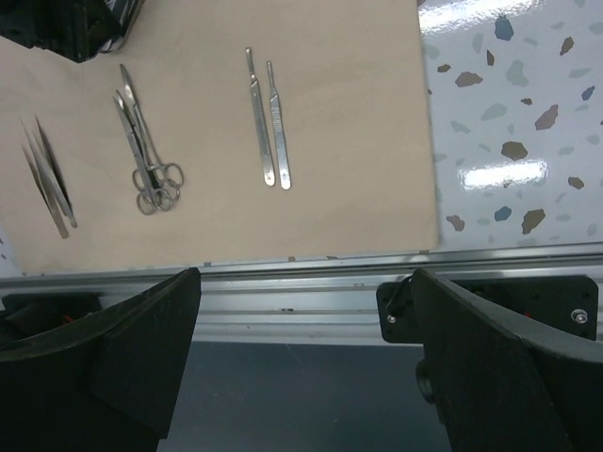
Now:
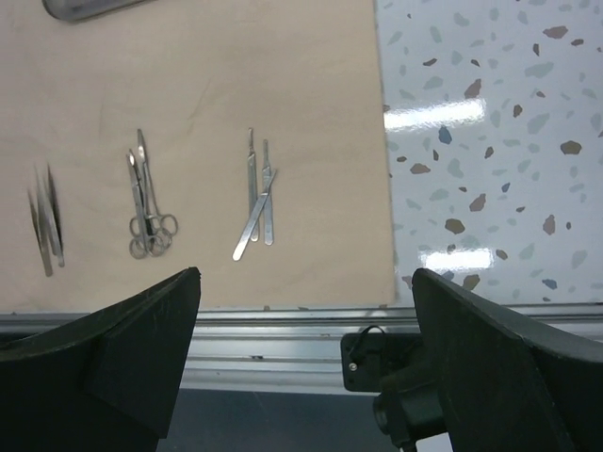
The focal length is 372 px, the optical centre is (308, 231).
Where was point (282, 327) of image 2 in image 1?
[310, 278]
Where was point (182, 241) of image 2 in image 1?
[190, 192]
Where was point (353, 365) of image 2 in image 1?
[392, 318]
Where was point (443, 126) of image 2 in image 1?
[501, 15]
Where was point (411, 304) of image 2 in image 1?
[457, 248]
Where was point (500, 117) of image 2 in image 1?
out of view
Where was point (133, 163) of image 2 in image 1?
[122, 107]
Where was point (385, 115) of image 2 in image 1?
[421, 9]
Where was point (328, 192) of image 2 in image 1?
[351, 121]
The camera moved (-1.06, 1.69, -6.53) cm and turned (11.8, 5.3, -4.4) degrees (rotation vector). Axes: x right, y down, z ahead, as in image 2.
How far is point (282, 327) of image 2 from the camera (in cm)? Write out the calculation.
Match in image 1: (310, 278)
Lens distortion: small
Corrected for the turn = (310, 278) rotated by (-11.8, -5.3, 4.4) degrees = (268, 358)
Parallax in y = 358 − 327 = 31 px
Pixels from centre = 358 − 231 = 127 px
Depth = (focal length × move down − pixels from centre × move ahead) / parallax = (372 × 1.69 − 127 × (-6.53)) / 31 = (628.68 − (-829.31)) / 31 = 1457.99 / 31 = 47.0 cm
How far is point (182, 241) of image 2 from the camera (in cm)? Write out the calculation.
Match in image 1: (190, 192)
Lens distortion: small
Corrected for the turn = (190, 192) rotated by (-11.8, -5.3, 4.4) degrees = (152, 258)
Parallax in x = 152 − 182 = -30 px
Pixels from centre = 152 − 308 = -156 px
Depth = (focal length × move right − pixels from centre × move ahead) / parallax = (372 × (-1.06) − (-156) × (-6.53)) / (-30) = (-394.32 − 1018.68) / (-30) = -1413 / (-30) = 47.1 cm
